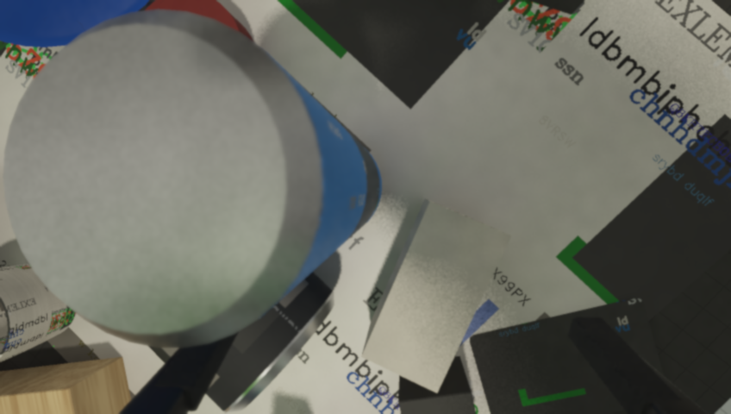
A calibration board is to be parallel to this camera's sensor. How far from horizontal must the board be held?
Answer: roughly 8°
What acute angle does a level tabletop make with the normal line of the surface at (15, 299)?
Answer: roughly 0°
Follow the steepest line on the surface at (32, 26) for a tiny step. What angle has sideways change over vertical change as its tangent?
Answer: roughly 68°
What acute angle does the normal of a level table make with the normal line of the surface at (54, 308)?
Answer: roughly 87°
